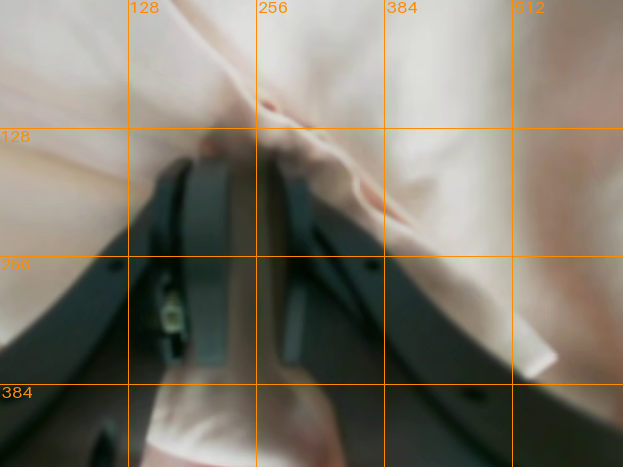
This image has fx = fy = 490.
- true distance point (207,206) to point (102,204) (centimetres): 4.6
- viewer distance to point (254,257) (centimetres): 12.3
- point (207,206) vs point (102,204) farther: point (102,204)
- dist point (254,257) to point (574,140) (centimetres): 7.6
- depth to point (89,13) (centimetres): 11.5
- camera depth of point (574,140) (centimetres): 11.3
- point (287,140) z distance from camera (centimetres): 11.7
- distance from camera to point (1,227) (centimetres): 12.7
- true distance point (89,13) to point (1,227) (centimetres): 6.3
